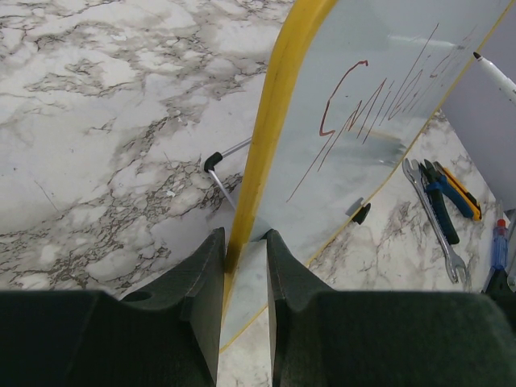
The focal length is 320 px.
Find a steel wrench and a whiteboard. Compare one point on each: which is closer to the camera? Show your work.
Steel wrench: at (454, 262), depth ≈ 52.7 cm
Whiteboard: at (382, 64), depth ≈ 13.1 cm
Compare the depths: 13.1 < 52.7
Answer: whiteboard
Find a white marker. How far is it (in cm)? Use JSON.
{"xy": [502, 82], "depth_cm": 26.5}
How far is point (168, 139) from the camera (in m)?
0.326
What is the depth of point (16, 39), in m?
0.280
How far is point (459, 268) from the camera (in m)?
0.531
